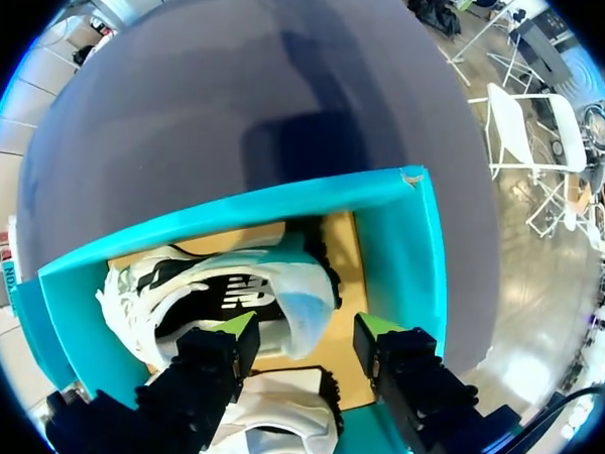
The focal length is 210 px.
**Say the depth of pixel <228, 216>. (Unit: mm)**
about 84 mm

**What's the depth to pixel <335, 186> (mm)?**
about 82 mm

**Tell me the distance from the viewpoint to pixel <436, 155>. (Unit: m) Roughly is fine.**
about 0.22 m

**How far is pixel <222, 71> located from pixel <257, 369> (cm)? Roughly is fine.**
about 40 cm

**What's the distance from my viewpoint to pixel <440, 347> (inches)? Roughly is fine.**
about 3 in

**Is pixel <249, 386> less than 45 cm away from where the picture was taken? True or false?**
true

